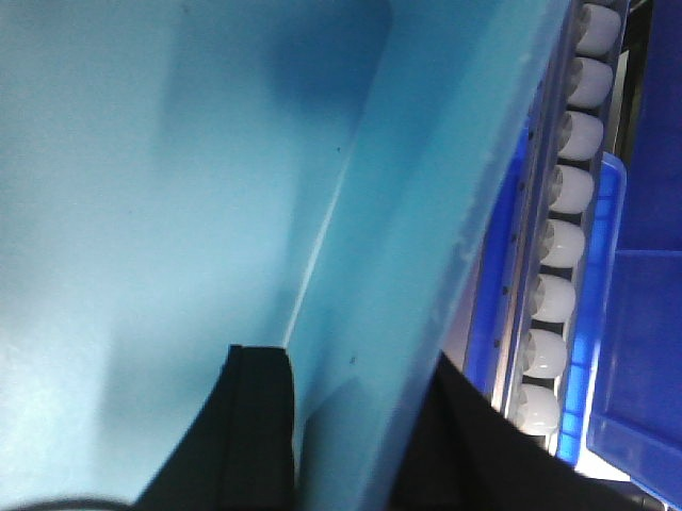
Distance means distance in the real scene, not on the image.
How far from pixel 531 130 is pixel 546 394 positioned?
0.491 ft

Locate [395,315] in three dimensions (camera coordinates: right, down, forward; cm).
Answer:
(1.0, 1.4, 9.3)

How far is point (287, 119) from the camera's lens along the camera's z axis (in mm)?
169

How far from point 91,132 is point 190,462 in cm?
11.9

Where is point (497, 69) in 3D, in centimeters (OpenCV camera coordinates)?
(2.5, -2.7, 8.5)

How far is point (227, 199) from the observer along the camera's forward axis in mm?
170

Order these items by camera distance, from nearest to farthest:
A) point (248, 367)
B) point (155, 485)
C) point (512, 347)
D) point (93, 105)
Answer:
point (155, 485) → point (248, 367) → point (93, 105) → point (512, 347)

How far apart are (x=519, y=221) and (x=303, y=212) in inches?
6.64

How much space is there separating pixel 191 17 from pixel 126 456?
5.58 inches

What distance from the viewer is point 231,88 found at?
16.5 cm

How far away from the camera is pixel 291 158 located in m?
0.172

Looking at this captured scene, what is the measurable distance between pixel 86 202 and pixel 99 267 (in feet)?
0.067

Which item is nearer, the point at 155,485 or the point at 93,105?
the point at 155,485

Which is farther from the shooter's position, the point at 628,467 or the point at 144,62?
the point at 628,467

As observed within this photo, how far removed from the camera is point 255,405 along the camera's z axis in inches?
3.51

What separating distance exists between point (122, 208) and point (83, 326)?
39mm

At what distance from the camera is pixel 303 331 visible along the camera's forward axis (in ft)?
0.544

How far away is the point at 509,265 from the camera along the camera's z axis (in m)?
0.297

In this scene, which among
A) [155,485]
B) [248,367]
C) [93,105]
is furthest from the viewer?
[93,105]

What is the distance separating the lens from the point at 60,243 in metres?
0.161

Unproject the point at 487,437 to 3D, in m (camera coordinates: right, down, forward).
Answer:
(0.022, 0.030, 0.078)

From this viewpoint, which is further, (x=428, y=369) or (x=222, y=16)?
(x=222, y=16)

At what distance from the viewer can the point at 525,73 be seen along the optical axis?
0.252 feet
